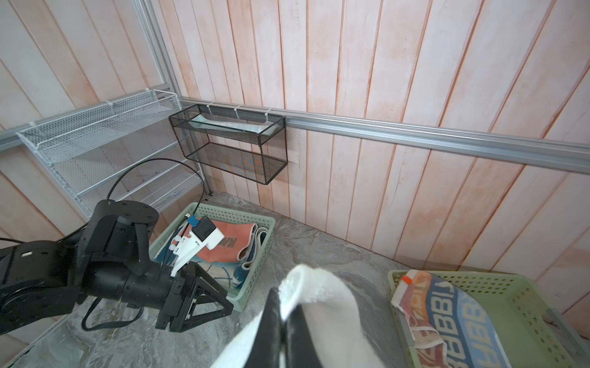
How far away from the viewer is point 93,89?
1.830ft

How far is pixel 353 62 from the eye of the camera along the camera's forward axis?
427 millimetres

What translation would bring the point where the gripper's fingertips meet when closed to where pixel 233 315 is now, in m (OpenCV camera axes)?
(-0.121, 0.271, 0.430)

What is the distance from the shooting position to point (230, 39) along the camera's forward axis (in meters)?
0.54

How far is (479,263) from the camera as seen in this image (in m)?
0.49

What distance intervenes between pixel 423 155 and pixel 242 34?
1.647ft

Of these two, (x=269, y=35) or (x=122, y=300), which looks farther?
(x=269, y=35)

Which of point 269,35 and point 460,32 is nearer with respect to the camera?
point 460,32

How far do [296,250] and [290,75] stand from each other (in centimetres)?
47.5

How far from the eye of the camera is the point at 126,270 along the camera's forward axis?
27.9 centimetres

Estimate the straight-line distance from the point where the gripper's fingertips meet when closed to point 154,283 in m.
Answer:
0.28

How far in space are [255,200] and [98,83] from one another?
22.73 inches

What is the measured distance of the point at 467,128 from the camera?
38.1cm

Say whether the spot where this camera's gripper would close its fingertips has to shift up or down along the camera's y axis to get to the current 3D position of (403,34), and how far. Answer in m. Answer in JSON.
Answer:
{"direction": "up", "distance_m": 0.292}

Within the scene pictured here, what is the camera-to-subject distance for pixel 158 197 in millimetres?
689

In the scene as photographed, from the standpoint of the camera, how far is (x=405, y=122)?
42.9 cm

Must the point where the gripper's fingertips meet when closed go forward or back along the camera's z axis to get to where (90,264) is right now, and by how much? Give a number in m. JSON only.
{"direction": "forward", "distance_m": 0.168}

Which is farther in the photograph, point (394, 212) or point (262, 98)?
point (262, 98)

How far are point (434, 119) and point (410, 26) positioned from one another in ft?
0.53

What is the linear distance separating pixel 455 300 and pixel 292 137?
0.54m

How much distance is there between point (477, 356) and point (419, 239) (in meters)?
0.23

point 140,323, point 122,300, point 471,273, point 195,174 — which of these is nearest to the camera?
point 122,300

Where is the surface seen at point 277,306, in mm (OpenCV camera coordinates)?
(-2, 43, 74)

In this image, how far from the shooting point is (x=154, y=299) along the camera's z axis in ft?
0.94

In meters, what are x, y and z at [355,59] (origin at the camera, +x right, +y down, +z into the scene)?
(0.151, -0.233, 0.422)

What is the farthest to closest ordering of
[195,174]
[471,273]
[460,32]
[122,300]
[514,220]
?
[195,174], [471,273], [514,220], [460,32], [122,300]

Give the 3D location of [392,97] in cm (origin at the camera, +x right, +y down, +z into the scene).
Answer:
(22.7, -15.9, 42.0)
